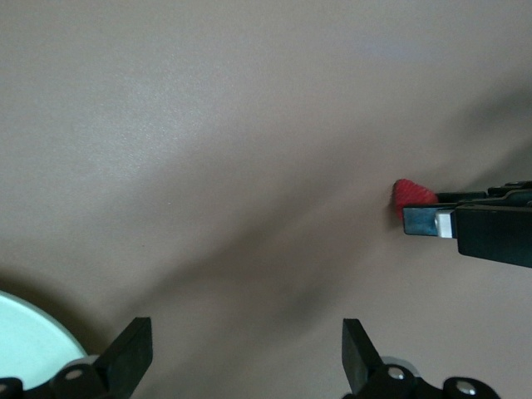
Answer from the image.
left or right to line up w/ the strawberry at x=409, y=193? right
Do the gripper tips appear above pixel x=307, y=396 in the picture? yes
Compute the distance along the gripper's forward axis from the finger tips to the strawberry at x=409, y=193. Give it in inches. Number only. 3.4
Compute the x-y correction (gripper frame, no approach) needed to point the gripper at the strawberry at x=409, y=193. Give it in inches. 4.6 right, 2.5 up
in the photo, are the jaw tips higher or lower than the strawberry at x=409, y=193 lower
